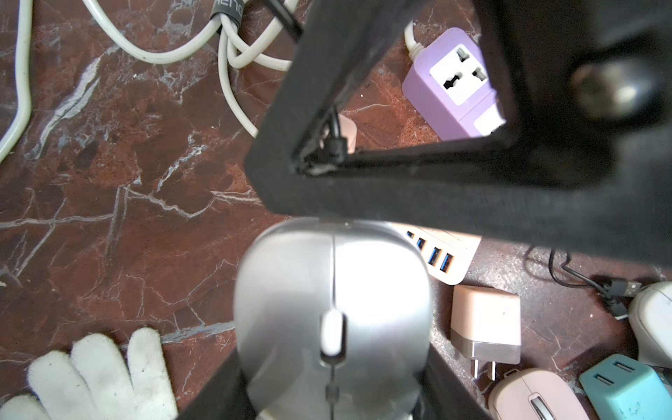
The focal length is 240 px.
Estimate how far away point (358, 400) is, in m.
0.065
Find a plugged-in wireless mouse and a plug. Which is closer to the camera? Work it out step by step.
Plugged-in wireless mouse: at (332, 302), depth ≈ 5.7 cm
Plug: at (486, 308), depth ≈ 16.9 cm
Compare the depths: 5.7 < 16.9
Closer: plugged-in wireless mouse
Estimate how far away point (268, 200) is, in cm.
6.1
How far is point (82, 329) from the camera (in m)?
0.196
